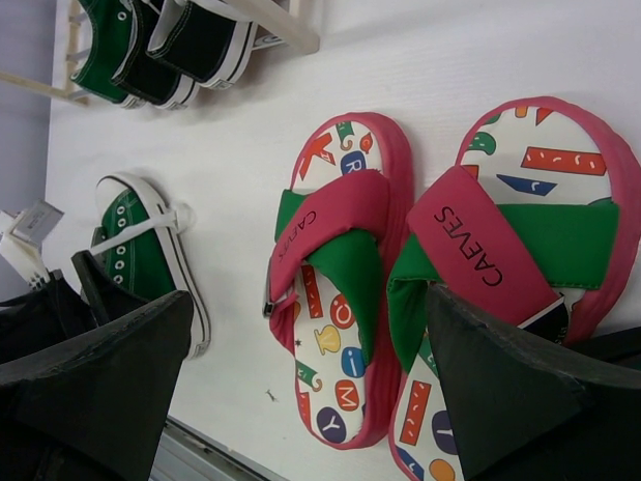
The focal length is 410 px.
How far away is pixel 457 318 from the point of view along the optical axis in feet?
0.374

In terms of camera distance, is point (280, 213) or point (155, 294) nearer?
point (280, 213)

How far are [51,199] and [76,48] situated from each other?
0.253 metres

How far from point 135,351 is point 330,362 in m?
0.210

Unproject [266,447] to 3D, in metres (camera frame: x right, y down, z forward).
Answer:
(-0.051, 0.195, 0.382)

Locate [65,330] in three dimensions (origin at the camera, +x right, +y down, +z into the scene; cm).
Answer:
(-21.6, 7.6, 34.3)

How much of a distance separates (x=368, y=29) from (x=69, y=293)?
34.1cm

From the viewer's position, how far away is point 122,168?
0.561 m

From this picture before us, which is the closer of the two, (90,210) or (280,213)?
(280,213)

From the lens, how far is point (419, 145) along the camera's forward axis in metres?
0.302

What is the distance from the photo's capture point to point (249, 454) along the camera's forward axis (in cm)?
39.6

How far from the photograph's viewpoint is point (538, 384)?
0.233 feet

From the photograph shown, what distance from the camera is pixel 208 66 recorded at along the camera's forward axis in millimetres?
358

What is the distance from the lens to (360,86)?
1.098ft

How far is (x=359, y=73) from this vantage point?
13.23 inches

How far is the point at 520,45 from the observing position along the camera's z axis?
0.263 m

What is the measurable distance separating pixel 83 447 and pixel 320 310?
0.757 feet

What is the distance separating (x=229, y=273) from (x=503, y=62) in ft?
0.999

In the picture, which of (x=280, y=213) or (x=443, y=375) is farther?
(x=280, y=213)

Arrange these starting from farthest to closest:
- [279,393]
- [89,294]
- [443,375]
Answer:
1. [279,393]
2. [89,294]
3. [443,375]

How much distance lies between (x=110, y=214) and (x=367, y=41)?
1.121 ft

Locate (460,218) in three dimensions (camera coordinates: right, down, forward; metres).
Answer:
(0.068, -0.011, 0.197)

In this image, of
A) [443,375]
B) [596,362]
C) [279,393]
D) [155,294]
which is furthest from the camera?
[155,294]
